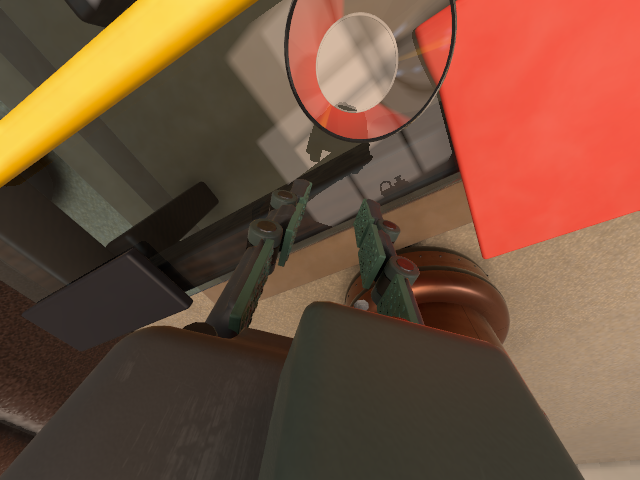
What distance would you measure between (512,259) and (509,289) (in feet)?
0.468

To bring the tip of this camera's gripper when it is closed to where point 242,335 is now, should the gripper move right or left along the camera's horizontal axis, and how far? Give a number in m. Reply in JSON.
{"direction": "left", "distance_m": 0.026}

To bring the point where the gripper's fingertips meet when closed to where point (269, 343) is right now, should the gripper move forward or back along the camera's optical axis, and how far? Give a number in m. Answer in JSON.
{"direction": "back", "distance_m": 0.117}

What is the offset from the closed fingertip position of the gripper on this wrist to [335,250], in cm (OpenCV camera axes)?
(4.4, 5.3, 66.4)

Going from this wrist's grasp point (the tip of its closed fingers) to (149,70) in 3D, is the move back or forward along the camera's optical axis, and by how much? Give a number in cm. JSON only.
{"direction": "forward", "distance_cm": 2.1}

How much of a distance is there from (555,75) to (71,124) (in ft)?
1.324

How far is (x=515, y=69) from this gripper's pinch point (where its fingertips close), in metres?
0.181

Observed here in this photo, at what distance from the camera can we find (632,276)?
82.4 cm

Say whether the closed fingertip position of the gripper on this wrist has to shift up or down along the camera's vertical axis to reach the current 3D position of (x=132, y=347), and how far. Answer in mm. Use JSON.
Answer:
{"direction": "down", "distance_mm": 35}

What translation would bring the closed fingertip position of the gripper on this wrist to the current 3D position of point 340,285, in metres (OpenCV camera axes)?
(0.071, 0.193, 0.774)

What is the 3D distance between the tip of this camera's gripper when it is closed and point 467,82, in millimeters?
153

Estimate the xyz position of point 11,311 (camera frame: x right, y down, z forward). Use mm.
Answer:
(-1095, 254, 862)

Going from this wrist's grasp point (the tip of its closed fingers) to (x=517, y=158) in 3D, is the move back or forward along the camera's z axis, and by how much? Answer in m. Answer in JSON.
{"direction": "forward", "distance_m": 0.047}

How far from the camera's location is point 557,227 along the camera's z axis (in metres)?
0.251

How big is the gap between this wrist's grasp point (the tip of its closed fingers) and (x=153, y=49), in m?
0.182

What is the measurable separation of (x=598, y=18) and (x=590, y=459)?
2.687m

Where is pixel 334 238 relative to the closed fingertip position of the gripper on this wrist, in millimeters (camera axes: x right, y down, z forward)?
(39, 11, 639)

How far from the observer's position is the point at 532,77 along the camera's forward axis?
0.613 ft

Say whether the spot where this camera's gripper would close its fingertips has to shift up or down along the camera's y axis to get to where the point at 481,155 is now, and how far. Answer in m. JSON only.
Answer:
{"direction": "up", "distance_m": 0.060}

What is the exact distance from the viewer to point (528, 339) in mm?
1030
